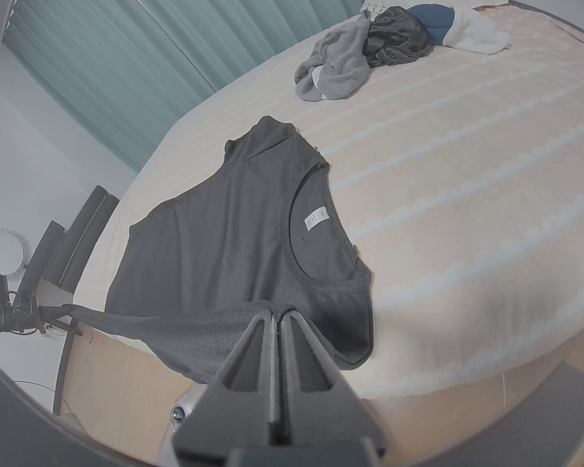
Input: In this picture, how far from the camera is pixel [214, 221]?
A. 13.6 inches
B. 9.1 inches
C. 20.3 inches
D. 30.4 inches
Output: A
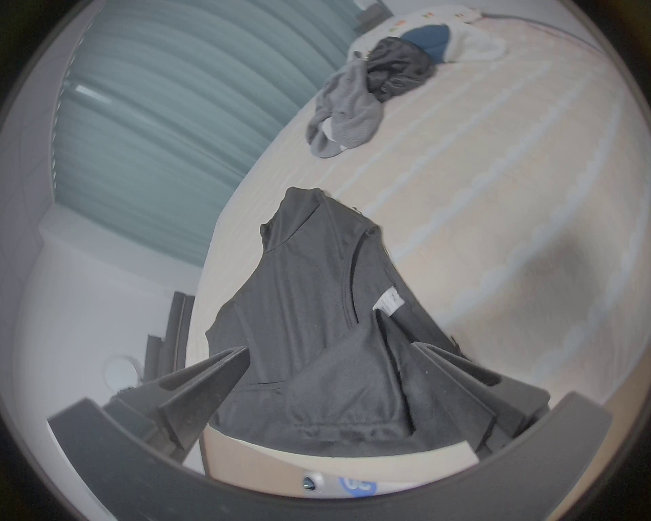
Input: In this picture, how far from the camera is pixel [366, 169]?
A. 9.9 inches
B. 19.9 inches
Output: A
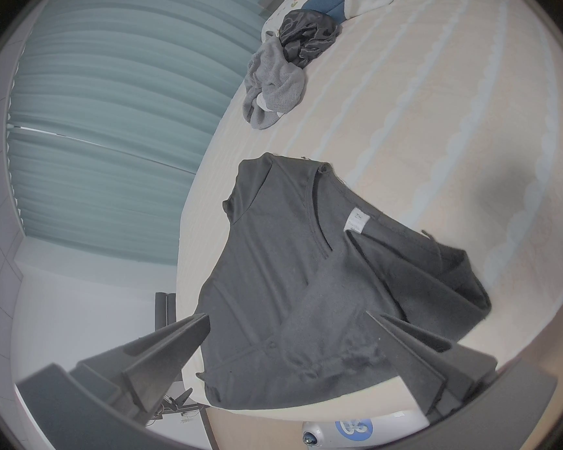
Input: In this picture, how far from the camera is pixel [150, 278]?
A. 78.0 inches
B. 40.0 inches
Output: A
